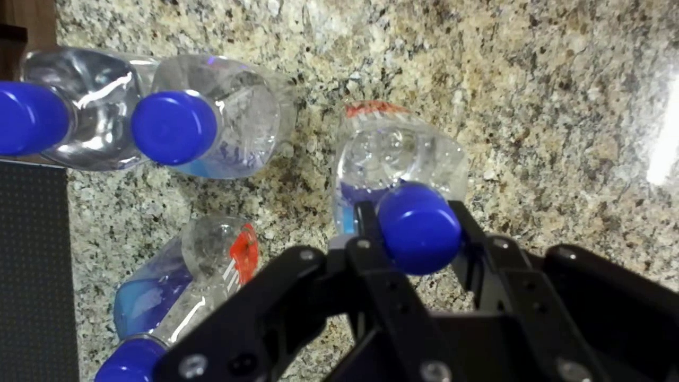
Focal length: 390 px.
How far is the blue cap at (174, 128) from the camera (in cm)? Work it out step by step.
Real span ≈ 2.9 cm
Edge pixels: (174, 91), (174, 165)
Span in pixels = 165 − 91 = 74 px
Distance from the camera = focal length × real span / span in pixels = 390 × 2.9 / 74 = 15.3 cm
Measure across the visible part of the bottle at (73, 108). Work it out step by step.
Real span ≈ 5.9 cm
Edge pixels: (66, 166), (82, 48)
Span in pixels = √((82 − 66)² + (166 − 48)²) = 119 px
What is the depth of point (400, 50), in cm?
31.7
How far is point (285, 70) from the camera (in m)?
0.32
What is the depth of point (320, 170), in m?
0.34
